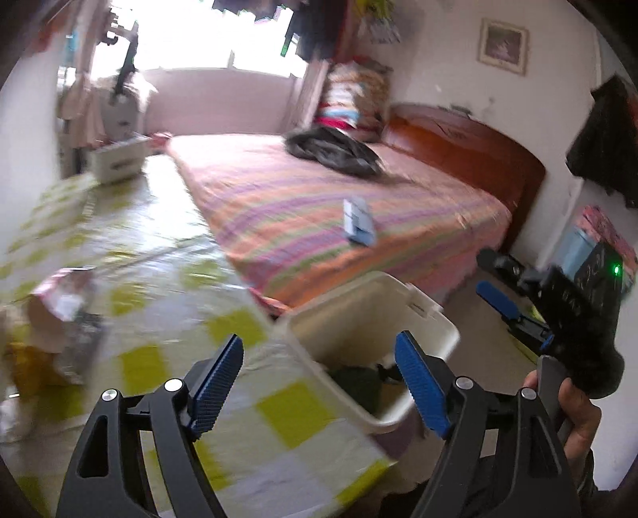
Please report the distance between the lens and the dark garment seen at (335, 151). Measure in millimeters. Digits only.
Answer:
905
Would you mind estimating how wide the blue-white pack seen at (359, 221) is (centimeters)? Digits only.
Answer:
6.0
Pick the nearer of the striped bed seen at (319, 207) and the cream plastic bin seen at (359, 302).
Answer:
cream plastic bin
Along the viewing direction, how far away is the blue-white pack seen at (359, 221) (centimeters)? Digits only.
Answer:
44.7
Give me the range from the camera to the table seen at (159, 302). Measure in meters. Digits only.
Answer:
0.255
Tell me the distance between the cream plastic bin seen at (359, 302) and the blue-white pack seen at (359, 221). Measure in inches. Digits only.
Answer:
6.4
